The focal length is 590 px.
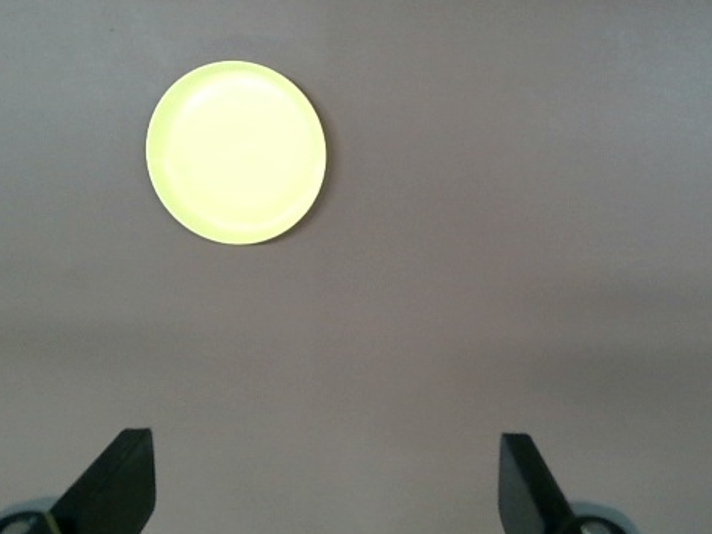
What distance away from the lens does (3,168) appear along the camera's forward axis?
0.633 meters

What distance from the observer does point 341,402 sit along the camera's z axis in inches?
26.10

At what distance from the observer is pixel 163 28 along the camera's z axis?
591 millimetres

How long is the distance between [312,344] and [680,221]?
40.9 cm

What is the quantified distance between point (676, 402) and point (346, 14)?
54.2 centimetres

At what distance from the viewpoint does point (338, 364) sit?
25.74 inches

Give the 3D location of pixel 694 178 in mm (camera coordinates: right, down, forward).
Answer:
(347, -90, 587)

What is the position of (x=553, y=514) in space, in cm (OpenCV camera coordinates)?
(3.8, 4.8, 11.6)

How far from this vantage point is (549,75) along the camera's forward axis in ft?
1.888

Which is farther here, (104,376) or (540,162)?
(104,376)

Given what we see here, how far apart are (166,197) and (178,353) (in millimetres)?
176

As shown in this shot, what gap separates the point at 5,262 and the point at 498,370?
0.554 metres

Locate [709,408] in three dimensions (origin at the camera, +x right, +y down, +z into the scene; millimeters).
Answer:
(386, 154, 636)

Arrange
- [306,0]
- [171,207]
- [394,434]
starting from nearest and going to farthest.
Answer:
[306,0] < [171,207] < [394,434]

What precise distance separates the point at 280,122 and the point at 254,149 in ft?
0.129

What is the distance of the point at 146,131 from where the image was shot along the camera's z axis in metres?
0.615

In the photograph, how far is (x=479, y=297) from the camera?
2.059 ft

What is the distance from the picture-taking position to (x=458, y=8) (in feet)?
1.862

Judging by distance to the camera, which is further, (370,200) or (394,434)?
(394,434)

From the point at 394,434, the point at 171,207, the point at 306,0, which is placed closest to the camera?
the point at 306,0

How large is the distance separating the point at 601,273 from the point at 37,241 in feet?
1.997

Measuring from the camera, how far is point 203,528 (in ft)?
2.320
